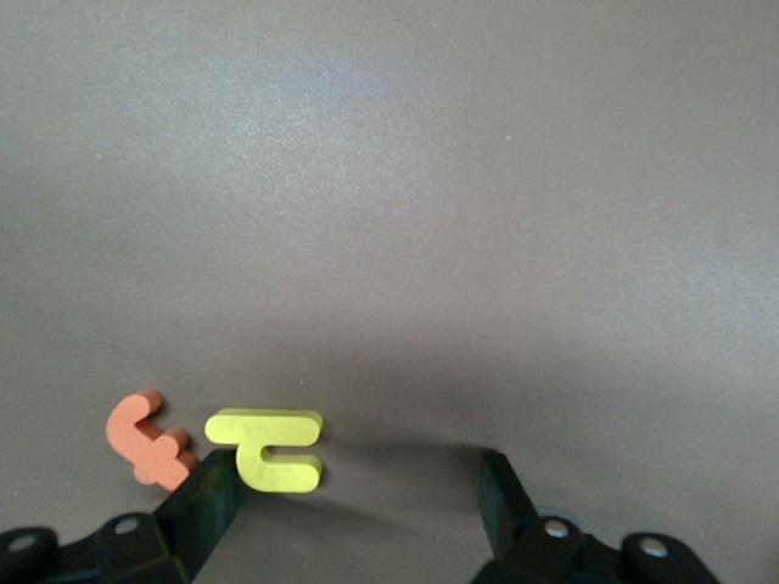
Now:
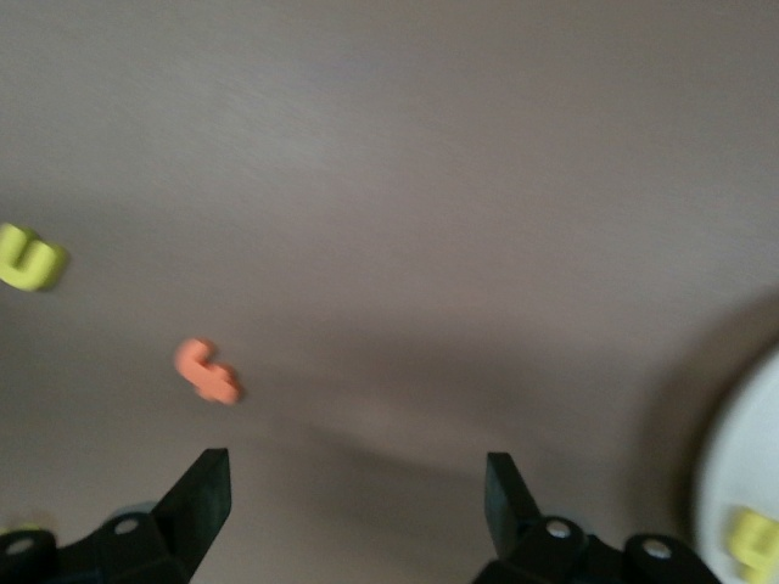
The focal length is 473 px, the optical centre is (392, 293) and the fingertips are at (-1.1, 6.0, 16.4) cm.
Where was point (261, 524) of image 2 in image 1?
out of view
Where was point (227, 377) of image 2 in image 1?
[176, 448]
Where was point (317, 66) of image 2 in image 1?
out of view
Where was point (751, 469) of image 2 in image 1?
out of view
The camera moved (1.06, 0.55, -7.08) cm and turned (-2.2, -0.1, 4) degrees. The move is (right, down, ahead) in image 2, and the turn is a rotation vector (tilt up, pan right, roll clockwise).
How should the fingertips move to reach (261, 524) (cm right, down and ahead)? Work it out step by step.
Match in image 1: out of view, so can't triangulate
Depth ≈ 22.8 cm
Right of the camera ≈ -6.4 cm
Down from the camera ≈ 11.3 cm
From the fingertips = (right, down, depth) − fingertips = (-6.4, 11.3, 22.8) − (-1.1, 6.0, 16.4) = (-5.3, 5.3, 6.4) cm
Would the fingertips close on that exact spot? no
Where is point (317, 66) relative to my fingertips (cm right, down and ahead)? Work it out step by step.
Match in image 1: out of view, so can't triangulate
Depth ≈ 20.6 cm
Right of the camera = (x − centre x) × depth ÷ focal length = (317 − 392) × 20.6 ÷ 473 = -3.3 cm
Down from the camera = (y − centre y) × depth ÷ focal length = (66 − 293) × 20.6 ÷ 473 = -9.9 cm
From the fingertips = (right, down, depth) − fingertips = (-3.3, -9.9, 20.6) − (-1.1, 6.0, 16.4) = (-2.2, -15.9, 4.2) cm
Would the fingertips close on that exact spot? no
